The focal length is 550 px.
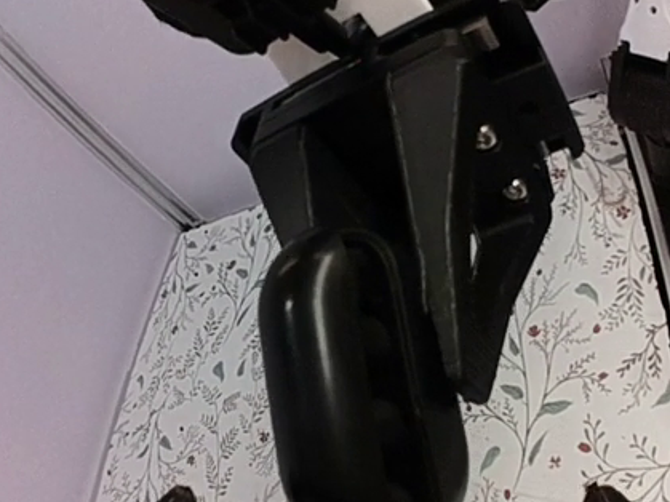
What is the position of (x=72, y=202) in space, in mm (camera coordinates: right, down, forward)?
(-408, -73, 781)

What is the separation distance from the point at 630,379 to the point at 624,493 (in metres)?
0.09

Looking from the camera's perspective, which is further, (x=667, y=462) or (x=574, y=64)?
(x=574, y=64)

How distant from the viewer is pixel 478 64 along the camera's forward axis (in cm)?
12.7

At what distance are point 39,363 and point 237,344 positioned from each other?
29.1 cm

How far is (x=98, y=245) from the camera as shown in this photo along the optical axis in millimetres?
804

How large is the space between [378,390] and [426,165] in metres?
0.05

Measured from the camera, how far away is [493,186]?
14.1cm

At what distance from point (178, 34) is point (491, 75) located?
62.6cm

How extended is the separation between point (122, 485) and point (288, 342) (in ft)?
2.21

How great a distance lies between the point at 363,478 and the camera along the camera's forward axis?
0.09 m

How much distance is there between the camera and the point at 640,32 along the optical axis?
1.118 ft

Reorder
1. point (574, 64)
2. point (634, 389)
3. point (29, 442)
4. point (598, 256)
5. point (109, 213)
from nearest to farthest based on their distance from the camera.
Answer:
point (634, 389)
point (598, 256)
point (574, 64)
point (29, 442)
point (109, 213)

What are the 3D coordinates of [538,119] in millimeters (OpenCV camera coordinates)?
(58, -38, 147)

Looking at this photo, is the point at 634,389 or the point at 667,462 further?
the point at 634,389

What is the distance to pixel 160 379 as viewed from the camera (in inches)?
28.21

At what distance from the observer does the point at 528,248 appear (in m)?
0.14

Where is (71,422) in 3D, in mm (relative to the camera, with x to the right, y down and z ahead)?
(-376, 240, 687)

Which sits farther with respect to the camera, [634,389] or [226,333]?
[226,333]

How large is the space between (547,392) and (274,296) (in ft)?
1.24

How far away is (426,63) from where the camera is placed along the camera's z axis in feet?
0.41

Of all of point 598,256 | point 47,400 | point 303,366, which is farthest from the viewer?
point 47,400

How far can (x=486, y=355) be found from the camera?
0.368 ft
